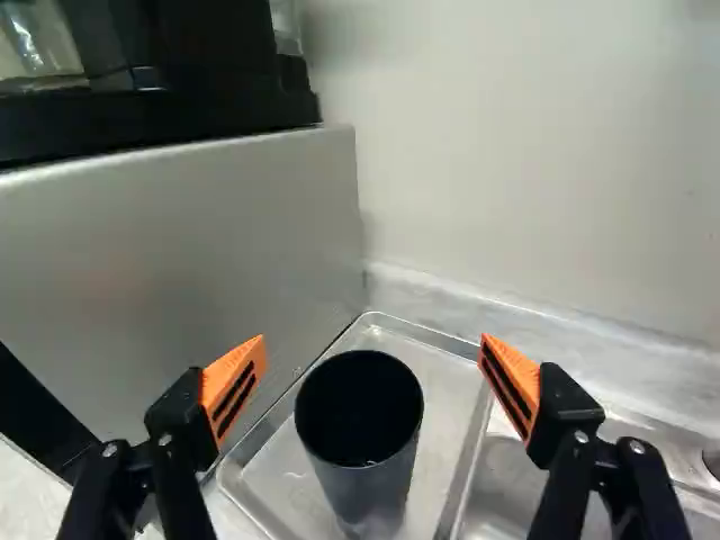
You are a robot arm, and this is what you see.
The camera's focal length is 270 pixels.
distance camera to pixel [82, 380] - 16.7cm
excess range of the tray at [435, 377] relative to the cup at [371, 495] - 22.7cm
deeper of pixel [595, 61] and pixel [162, 350] - pixel [595, 61]
distance to pixel [588, 303] minus distance to pixel [186, 306] - 14.4cm
pixel [97, 126] depth from viewpoint - 16.5cm
the tray at [435, 377] to the cup at [371, 495] dist - 24.7cm
pixel [345, 128] distance to camera - 32.2cm
